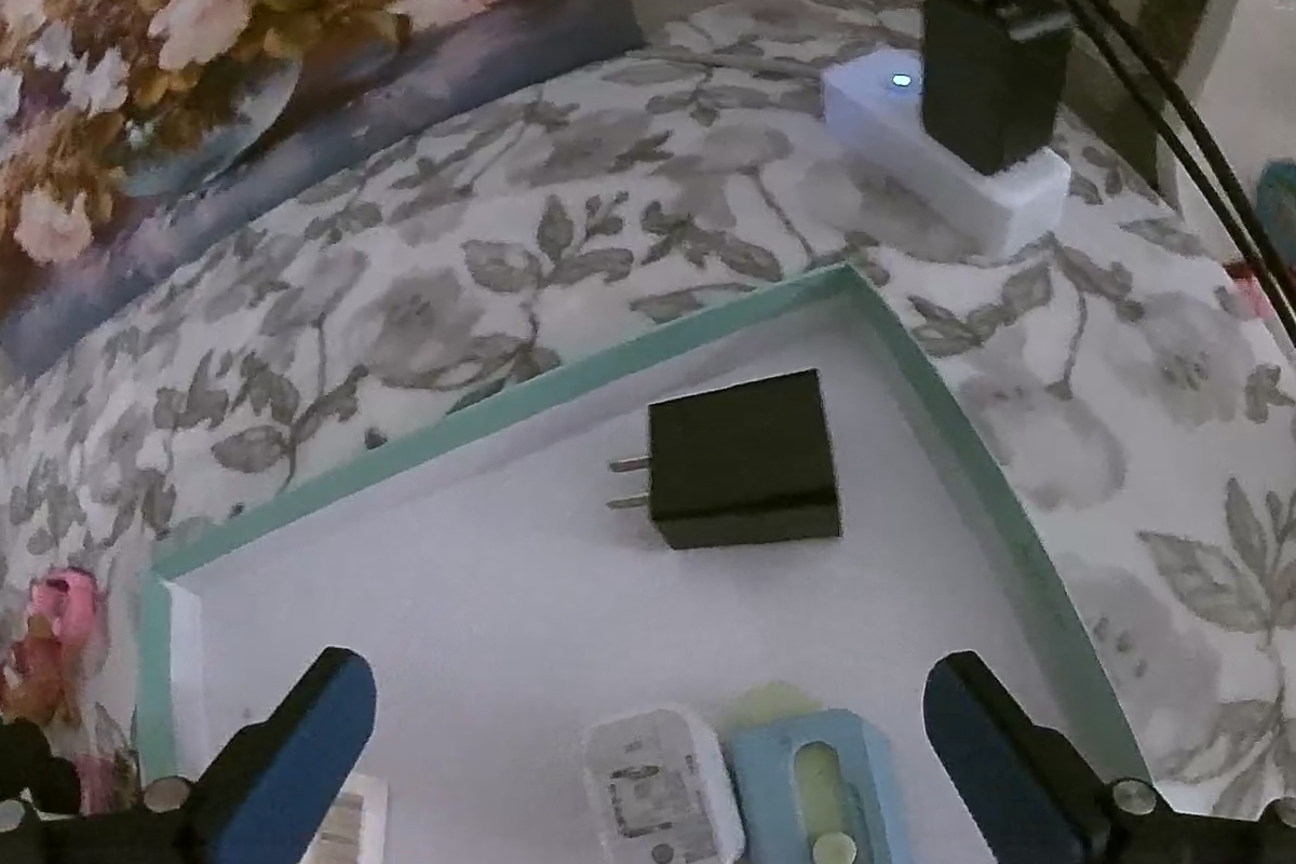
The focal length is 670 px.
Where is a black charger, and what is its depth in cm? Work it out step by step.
Pixel: (741, 460)
Opposite edges: (649, 476), (831, 452)
Size in the image = sqrt((831 - 649)^2 + (476 - 452)^2) = 184 px
Physical size ≈ 5.0 cm
Depth = focal length * physical size / size in the image = 670 * 5.0 / 184 = 18.2 cm
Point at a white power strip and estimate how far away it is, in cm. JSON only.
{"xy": [946, 163], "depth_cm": 21.7}
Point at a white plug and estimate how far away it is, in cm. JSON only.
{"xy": [660, 811], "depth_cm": 12.5}
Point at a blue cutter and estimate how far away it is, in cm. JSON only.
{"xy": [822, 833], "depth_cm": 13.6}
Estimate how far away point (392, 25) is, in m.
0.31
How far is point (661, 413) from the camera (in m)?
0.19
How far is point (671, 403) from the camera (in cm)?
19.2
